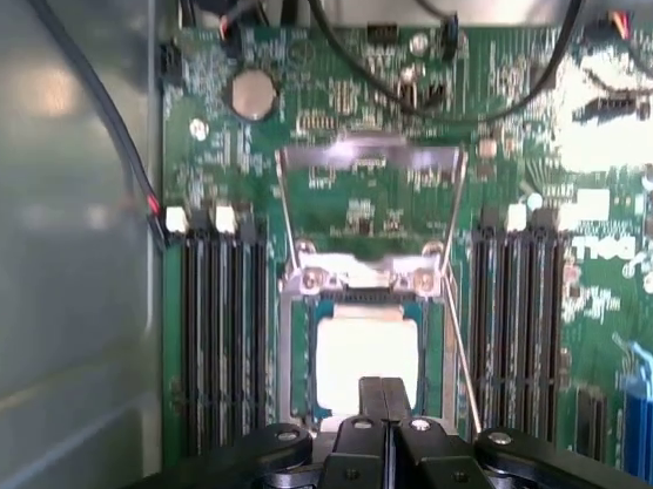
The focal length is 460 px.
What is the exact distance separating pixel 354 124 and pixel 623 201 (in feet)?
0.392

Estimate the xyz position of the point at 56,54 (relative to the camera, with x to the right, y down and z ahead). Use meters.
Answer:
(-0.082, -0.058, 0.145)

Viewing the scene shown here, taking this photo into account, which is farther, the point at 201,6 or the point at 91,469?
the point at 201,6

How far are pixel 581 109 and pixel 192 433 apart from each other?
8.74 inches

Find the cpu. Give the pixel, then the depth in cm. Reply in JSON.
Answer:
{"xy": [368, 350], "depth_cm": 19.3}

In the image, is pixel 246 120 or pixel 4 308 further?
pixel 246 120

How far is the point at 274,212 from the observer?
205mm

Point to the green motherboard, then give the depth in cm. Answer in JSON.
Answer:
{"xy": [358, 117], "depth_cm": 20.2}

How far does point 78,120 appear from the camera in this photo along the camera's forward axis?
0.155 m

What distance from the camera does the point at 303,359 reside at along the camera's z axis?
201 mm

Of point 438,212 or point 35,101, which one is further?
point 438,212

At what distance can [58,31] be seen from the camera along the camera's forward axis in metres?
0.141

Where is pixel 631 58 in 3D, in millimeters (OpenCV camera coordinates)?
(128, -79, 191)

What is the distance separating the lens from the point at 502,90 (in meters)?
0.196

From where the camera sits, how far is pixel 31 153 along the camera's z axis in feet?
0.437

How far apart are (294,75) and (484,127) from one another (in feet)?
0.279

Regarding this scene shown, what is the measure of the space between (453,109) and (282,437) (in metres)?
0.154

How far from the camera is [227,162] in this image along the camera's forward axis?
20.7 cm

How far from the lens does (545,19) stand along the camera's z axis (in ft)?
0.675
